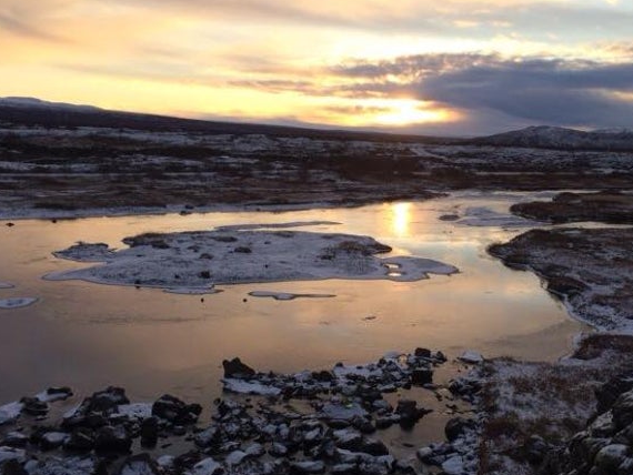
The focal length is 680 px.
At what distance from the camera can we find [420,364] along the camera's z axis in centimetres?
2192

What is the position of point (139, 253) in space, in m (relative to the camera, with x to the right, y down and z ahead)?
(-10.18, 0.97, 40.30)

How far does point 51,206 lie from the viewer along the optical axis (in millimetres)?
62274

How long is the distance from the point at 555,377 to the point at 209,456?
11.4 m

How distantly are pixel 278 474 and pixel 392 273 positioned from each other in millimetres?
23671

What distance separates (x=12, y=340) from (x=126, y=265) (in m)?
12.4

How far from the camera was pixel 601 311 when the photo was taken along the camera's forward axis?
96.9 feet

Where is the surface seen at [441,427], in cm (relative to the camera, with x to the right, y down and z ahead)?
(330, 505, 1753)

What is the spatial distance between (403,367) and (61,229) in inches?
1493

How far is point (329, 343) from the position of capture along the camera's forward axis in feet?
79.9

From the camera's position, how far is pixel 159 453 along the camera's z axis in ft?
52.1

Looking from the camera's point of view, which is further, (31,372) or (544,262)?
(544,262)

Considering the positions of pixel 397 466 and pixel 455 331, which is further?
pixel 455 331

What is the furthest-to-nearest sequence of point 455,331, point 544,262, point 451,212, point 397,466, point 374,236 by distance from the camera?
point 451,212, point 374,236, point 544,262, point 455,331, point 397,466

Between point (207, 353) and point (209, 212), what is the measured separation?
43.1 meters

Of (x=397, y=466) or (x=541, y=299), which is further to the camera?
(x=541, y=299)

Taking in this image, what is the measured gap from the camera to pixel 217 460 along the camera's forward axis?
603 inches

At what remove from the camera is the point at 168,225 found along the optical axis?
5517 centimetres

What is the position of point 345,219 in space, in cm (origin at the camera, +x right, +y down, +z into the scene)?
(275, -166, 6257)

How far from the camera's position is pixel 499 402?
1864 cm

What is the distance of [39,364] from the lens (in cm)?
2202

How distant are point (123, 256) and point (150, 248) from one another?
2448 millimetres

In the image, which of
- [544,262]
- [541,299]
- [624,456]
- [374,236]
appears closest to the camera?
[624,456]
